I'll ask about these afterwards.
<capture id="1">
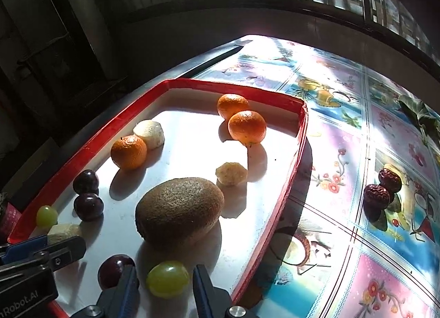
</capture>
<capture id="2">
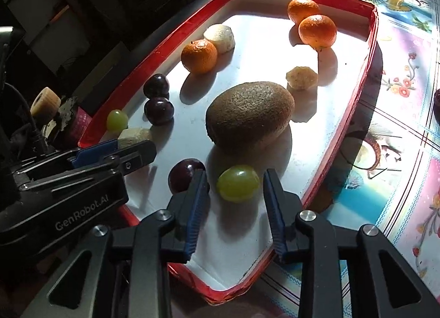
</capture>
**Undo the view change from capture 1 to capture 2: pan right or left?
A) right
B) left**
A

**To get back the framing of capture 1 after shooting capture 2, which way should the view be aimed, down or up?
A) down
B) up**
B

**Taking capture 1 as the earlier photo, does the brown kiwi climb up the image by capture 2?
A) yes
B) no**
A

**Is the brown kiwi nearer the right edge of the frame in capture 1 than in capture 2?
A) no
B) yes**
A

